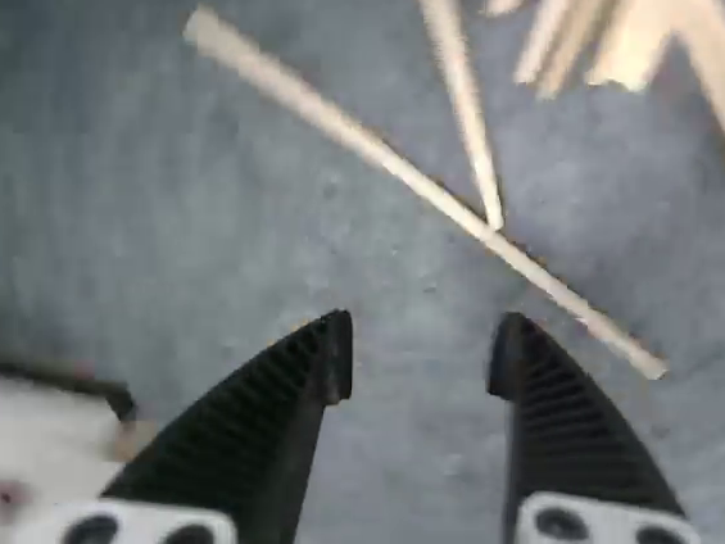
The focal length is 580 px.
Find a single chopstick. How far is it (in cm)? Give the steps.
Pixel: (409, 177)
Edge pixels: (189, 18), (662, 375)
Size in pixels = sqrt((662 - 189)**2 + (375 - 18)**2) = 593 px
True size ~ 19.8 cm
Distance from the camera = focal length * true size / size in pixels = 580 * 19.8 / 593 = 19.4 cm
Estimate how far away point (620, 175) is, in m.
0.180
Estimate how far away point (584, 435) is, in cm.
9.2
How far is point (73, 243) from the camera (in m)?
0.192
